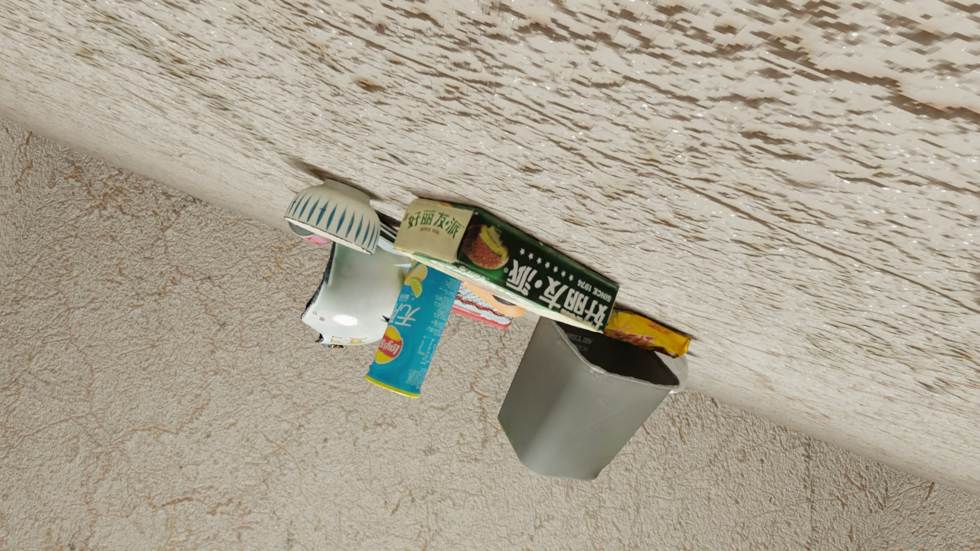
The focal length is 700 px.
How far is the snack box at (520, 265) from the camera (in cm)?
76.2
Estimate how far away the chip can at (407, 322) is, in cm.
87.4
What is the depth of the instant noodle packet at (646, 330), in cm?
104.6
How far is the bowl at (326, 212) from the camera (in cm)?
86.2
